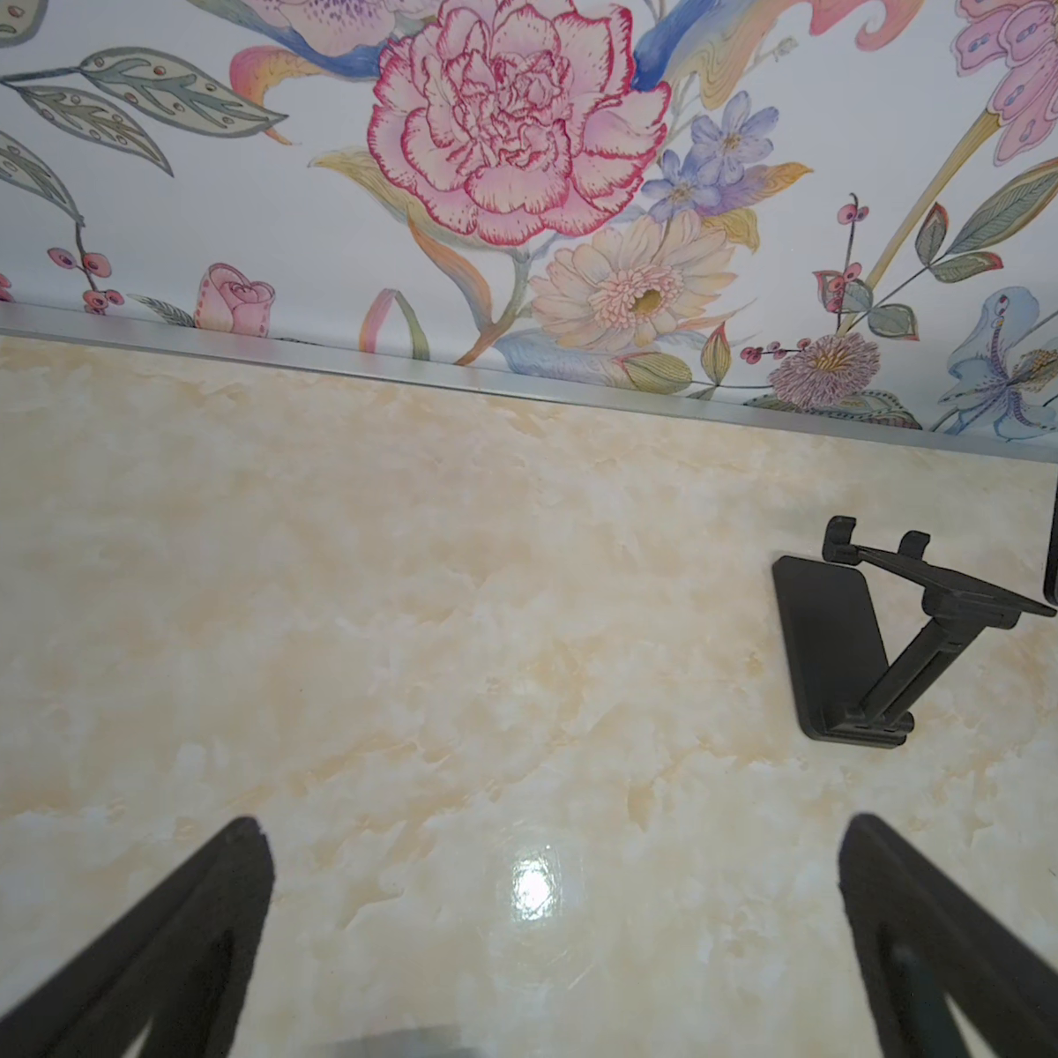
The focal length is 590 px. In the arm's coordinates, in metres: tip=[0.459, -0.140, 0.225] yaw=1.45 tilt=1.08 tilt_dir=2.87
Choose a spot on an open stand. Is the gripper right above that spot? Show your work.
Open stand: at (827, 641)
Where the gripper would land: (436, 911)
Offset right in the picture ≈ 0.236 m
Offset up in the picture ≈ 0.141 m
Picture right, in the arm's axes = (cos(yaw), sin(yaw)) = (cos(1.45), sin(1.45)) = (0.121, 0.993)
Picture up, in the arm's axes = (-sin(yaw), cos(yaw)) = (-0.993, 0.121)
Move = offset right * picture right + offset up * picture up = 0.236 * (0.121, 0.993) + 0.141 * (-0.993, 0.121) = (-0.111, 0.251) m
Goal = tip + move = (0.459, -0.140) + (-0.111, 0.251) = (0.348, 0.111) m
Length of the move = sqrt((-0.111)^2 + 0.251^2) = 0.274 m
Lined up (within 0.02 m)? 0.274 >= 0.02, so no
